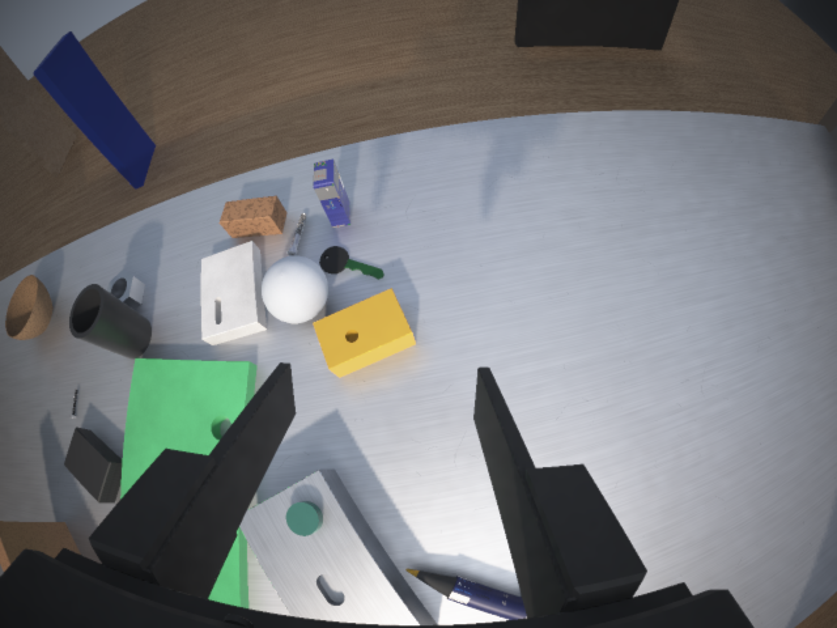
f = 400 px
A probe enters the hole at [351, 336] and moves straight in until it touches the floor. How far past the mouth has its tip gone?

0.9 centimeters

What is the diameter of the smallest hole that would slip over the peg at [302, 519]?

2.2 centimeters

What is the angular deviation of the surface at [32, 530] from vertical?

0 deg

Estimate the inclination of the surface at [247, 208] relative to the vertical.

90 deg

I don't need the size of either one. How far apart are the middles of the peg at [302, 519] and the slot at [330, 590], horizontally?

5.1 centimeters

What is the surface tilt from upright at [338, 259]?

89 deg

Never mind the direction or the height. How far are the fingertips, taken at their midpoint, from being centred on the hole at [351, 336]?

7.0 centimeters

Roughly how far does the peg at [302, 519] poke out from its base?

0.9 centimeters

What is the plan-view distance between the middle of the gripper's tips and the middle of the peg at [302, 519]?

9.2 centimeters

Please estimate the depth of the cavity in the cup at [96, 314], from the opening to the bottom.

6.5 centimeters

